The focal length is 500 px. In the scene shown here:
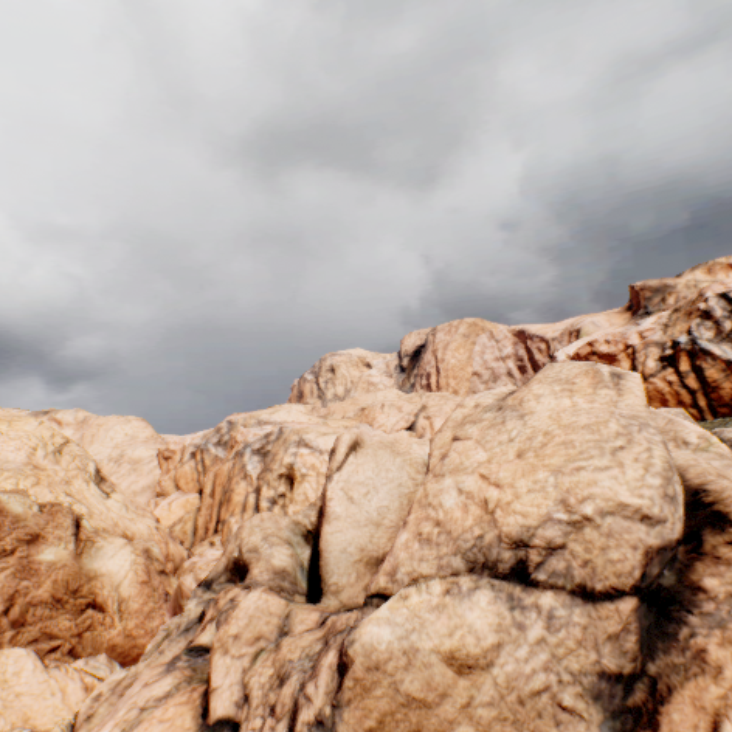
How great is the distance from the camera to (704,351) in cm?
4905

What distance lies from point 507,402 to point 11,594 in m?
30.8

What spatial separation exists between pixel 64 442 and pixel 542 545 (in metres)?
43.1

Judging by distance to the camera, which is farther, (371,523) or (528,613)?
(371,523)

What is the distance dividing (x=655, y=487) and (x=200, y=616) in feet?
25.5

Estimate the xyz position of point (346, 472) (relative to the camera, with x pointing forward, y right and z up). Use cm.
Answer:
(769, -27, -166)

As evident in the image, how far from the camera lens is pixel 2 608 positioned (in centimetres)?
2604

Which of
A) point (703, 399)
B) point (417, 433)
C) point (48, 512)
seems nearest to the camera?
point (48, 512)

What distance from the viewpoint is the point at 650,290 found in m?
73.7

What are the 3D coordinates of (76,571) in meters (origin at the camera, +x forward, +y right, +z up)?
(29.83, -16.41, -11.84)

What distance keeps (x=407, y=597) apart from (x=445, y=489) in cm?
105

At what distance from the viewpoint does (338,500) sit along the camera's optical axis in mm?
7323

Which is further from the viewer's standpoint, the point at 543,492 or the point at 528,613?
the point at 543,492

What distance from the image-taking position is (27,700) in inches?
962

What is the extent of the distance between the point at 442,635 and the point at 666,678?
5.23 ft

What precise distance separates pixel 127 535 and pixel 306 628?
124 ft

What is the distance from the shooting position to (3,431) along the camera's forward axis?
37611mm

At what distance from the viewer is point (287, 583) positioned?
834 cm

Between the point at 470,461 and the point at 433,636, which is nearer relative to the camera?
the point at 433,636

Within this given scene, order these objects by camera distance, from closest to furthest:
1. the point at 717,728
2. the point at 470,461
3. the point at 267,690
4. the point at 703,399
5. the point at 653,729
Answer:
the point at 717,728 → the point at 653,729 → the point at 470,461 → the point at 267,690 → the point at 703,399

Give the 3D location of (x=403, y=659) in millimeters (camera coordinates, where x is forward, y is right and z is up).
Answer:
(4012, 323, -2392)

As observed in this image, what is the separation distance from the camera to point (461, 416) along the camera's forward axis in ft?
18.6

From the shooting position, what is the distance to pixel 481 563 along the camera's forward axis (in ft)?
13.5
